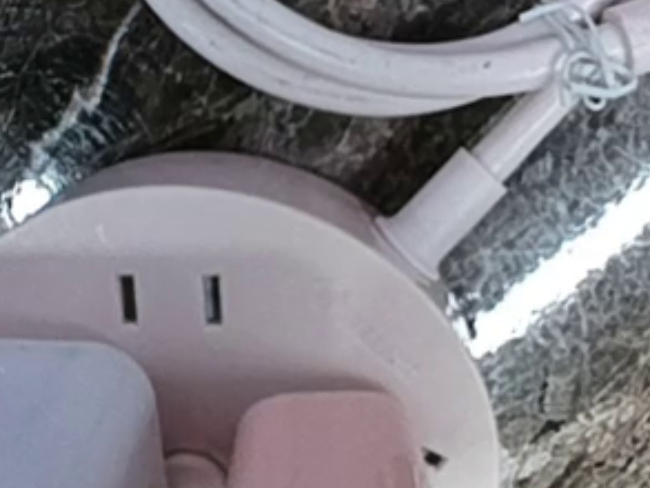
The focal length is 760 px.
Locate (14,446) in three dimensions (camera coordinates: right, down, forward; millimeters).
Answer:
(-34, 23, 77)

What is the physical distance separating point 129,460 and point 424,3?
87mm

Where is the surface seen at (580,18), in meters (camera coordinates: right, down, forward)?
(0.039, -0.033, 0.107)

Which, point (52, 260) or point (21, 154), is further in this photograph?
point (21, 154)

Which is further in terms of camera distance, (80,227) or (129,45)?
(129,45)

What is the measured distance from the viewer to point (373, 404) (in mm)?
106

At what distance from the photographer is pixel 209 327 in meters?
0.11

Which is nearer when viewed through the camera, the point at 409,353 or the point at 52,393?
the point at 52,393

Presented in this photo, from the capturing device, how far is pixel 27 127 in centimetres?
13.1

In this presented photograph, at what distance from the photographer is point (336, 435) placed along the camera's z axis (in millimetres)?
97

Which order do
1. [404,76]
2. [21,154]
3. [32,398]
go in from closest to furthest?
[32,398]
[404,76]
[21,154]

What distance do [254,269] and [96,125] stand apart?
4.6cm

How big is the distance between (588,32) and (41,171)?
0.320 ft

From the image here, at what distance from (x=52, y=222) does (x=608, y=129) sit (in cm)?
9.6

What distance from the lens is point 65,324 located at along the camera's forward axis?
0.11 metres

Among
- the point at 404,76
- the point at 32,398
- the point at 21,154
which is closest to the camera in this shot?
the point at 32,398

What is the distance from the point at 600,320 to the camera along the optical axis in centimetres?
14.0

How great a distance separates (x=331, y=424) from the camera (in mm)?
100

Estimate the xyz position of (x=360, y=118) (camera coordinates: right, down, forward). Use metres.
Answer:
(0.006, -0.022, 0.130)

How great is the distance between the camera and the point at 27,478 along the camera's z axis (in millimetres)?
72

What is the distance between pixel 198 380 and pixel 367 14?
66mm

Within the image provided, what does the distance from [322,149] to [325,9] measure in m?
0.02

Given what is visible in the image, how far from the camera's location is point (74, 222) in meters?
0.11
